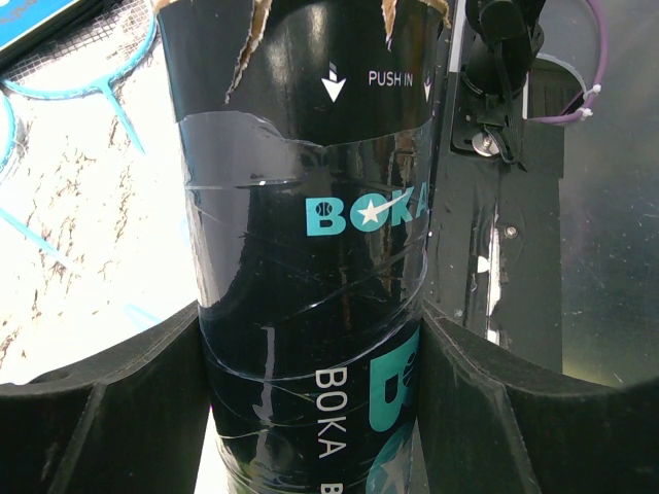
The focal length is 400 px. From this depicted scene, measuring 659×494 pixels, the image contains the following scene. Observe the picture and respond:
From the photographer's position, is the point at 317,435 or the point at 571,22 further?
the point at 571,22

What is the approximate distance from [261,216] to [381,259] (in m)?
0.03

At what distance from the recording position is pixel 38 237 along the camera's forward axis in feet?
1.25

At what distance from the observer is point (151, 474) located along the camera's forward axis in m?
0.08

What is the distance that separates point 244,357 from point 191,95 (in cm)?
5.8

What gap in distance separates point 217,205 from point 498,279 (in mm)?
329

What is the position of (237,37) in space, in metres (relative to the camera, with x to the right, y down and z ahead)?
(-0.017, -0.038, 0.072)

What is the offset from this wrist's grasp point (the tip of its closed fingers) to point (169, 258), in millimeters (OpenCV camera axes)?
(-144, -12, 223)

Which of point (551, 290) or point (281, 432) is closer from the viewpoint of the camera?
point (281, 432)

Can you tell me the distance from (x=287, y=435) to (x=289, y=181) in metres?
0.06

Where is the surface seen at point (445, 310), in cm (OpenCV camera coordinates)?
(9.9, 5.1, 35.4)

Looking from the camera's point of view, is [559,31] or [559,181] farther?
[559,31]

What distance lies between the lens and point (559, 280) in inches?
14.22

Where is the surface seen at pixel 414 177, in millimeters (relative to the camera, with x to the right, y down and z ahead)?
(18, -16, 89)

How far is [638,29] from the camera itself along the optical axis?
476 millimetres

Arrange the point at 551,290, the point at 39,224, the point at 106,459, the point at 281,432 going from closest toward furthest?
the point at 106,459
the point at 281,432
the point at 551,290
the point at 39,224

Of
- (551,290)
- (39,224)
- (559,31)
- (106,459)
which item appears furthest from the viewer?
(559,31)

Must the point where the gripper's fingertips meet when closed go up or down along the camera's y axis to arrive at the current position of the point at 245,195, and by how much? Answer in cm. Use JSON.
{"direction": "up", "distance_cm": 3.0}

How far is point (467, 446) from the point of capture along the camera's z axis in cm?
7.7

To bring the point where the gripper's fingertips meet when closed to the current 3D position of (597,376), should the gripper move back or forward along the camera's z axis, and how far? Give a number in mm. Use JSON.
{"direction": "forward", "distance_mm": 180}

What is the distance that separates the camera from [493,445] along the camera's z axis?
6.5cm

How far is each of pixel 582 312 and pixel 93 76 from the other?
22.23 inches

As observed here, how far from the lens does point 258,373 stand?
0.09 metres

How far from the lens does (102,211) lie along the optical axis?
39.1cm

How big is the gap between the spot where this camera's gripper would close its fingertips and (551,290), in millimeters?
290

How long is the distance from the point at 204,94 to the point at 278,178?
0.073 feet

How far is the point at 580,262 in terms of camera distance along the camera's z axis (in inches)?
14.44
